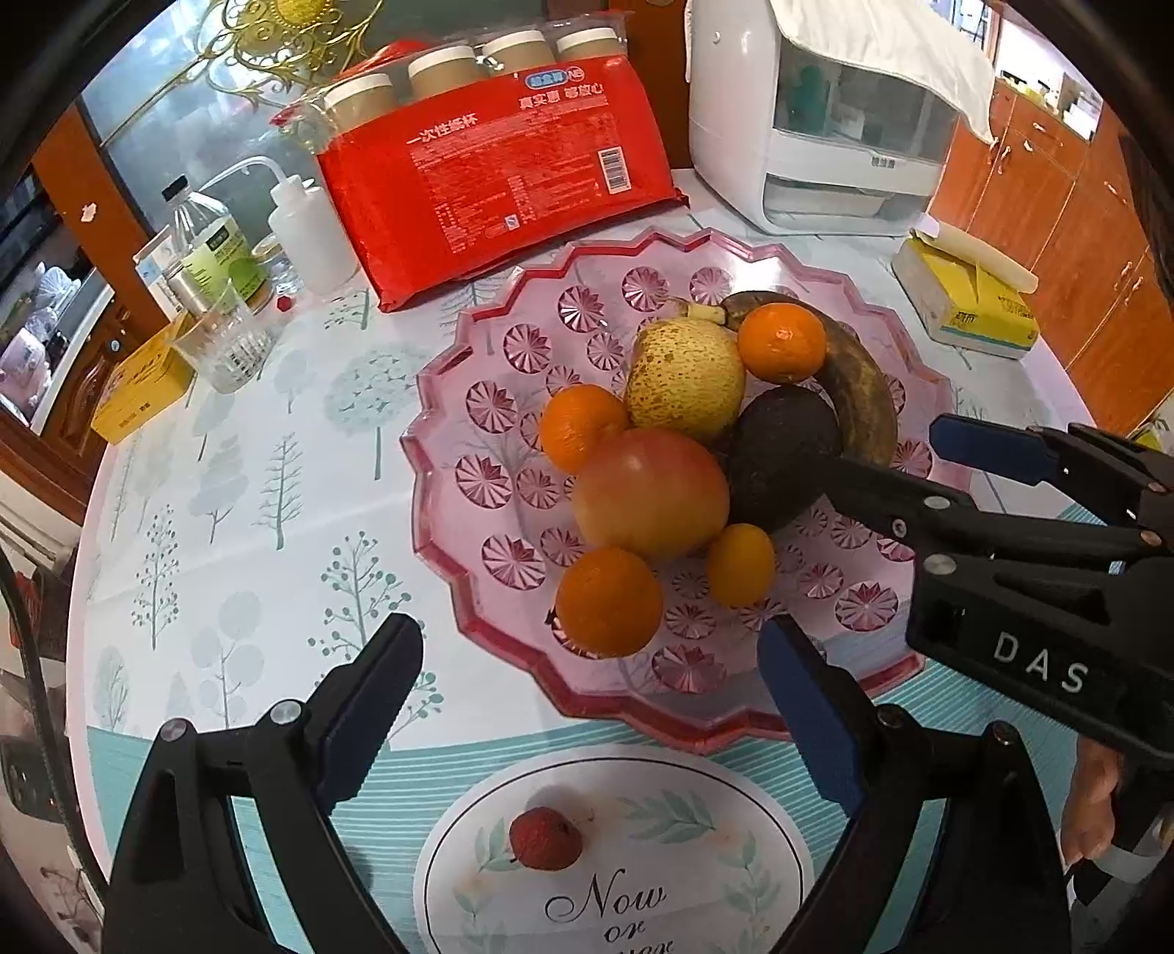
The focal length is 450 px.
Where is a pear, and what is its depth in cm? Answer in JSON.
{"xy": [687, 382], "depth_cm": 19.7}
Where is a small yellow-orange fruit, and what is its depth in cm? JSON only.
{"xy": [742, 563], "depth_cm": 18.4}
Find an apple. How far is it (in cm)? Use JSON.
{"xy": [650, 492], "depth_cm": 17.4}
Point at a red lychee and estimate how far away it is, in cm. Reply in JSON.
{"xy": [545, 839], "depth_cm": 15.1}
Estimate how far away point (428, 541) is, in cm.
16.4
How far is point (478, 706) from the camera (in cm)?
20.3
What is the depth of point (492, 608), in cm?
15.7
